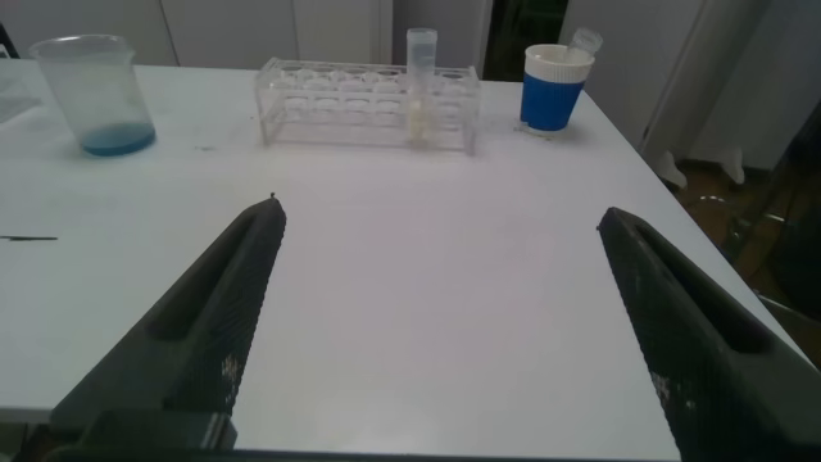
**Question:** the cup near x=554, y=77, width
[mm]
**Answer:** The estimated width of the cup near x=554, y=77 is 65 mm.

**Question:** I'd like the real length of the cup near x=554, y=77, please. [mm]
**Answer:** Physically, the cup near x=554, y=77 is about 107 mm in length.

